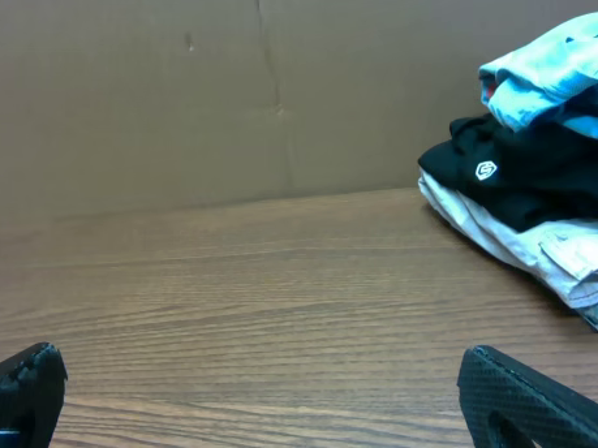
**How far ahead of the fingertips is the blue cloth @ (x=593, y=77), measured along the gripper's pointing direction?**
Roughly 225 mm

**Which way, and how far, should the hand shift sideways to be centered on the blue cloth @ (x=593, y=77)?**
Right by 224 mm

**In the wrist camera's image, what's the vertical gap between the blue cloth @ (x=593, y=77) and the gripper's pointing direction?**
Up by 36 mm

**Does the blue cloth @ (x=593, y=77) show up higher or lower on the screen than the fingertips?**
Higher

